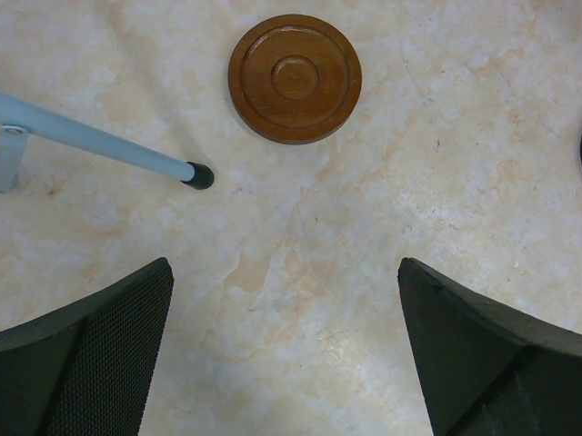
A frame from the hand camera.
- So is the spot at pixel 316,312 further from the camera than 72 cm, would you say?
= No
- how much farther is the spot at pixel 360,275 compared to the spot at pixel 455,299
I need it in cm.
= 21.3
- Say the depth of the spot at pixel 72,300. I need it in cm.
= 30.1
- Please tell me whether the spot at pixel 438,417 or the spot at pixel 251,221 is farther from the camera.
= spot at pixel 251,221
